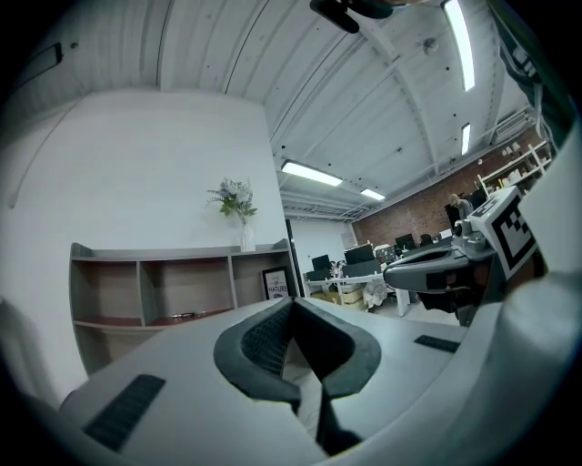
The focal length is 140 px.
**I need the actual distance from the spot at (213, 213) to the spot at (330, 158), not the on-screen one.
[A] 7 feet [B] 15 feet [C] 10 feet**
C

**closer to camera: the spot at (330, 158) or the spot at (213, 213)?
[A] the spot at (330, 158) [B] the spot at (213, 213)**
B

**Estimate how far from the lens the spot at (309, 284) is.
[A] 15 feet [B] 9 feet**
A

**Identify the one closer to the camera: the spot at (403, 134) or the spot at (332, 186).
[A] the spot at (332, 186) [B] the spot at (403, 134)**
B

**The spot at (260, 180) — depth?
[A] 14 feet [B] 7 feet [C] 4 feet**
C

